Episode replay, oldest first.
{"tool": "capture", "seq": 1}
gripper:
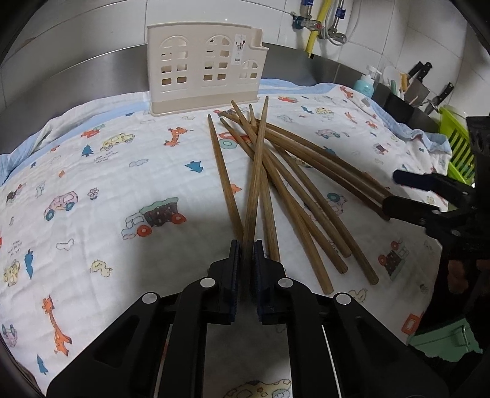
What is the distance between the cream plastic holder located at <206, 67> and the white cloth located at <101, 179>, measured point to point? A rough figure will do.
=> It comes to 202 mm.
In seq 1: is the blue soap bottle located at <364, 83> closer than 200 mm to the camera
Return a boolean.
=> false
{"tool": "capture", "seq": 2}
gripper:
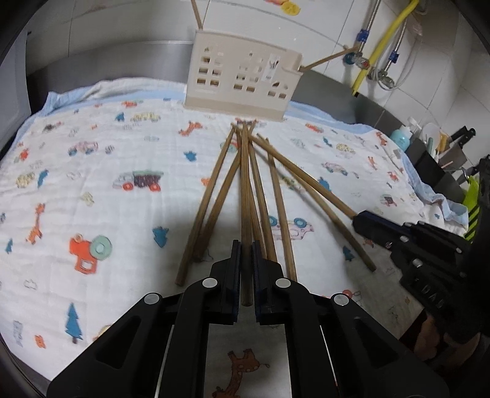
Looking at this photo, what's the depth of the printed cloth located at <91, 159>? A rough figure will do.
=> I'd estimate 164 mm.
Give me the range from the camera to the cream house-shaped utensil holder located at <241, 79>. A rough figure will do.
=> Estimated at 262 mm.
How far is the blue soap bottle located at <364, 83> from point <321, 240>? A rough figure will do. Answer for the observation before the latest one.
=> Estimated: 573 mm.
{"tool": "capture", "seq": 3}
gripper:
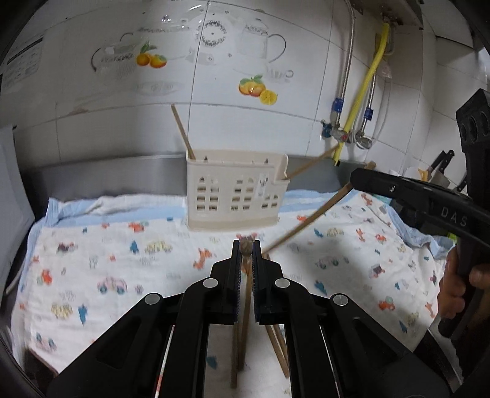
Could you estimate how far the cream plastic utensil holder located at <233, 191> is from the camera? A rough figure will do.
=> I'd say 323 mm.
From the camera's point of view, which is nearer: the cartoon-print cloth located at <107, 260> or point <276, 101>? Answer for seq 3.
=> It's the cartoon-print cloth located at <107, 260>.
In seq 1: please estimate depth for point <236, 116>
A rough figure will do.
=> About 252 mm from the camera.
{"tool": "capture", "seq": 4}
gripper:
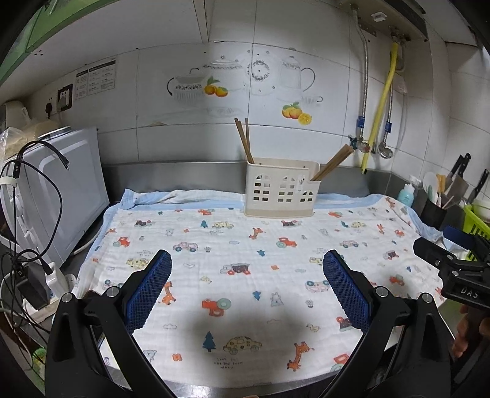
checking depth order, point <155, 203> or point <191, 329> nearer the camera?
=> Looks like point <191, 329>.
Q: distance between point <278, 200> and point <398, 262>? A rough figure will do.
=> Best guess: 357 mm.
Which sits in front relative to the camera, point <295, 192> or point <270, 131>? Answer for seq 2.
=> Point <295, 192> is the nearer one.
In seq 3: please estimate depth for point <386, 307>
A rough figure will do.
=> I'd say 230 mm.
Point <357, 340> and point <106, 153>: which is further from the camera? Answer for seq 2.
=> Point <106, 153> is farther.
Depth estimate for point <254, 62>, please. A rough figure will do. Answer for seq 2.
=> It's roughly 239 mm from the lens.
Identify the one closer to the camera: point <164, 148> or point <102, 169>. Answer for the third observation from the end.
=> Point <102, 169> is nearer the lens.
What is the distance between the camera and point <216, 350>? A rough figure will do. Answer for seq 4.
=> Roughly 187 mm.
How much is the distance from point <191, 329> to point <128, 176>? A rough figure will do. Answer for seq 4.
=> That's roughly 471 mm.
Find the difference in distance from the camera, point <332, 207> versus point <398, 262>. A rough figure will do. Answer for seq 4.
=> 231 mm.
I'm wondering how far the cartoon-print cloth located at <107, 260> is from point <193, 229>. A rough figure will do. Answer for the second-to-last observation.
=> About 177 mm.
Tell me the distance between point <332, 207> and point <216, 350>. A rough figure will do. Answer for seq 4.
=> The distance is about 518 mm.
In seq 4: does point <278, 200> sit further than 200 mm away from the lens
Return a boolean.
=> true
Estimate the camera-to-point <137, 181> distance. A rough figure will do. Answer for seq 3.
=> Looks like 356 mm.
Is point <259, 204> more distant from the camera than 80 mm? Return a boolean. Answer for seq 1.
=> true
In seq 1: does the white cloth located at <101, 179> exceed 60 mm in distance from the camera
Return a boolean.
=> true
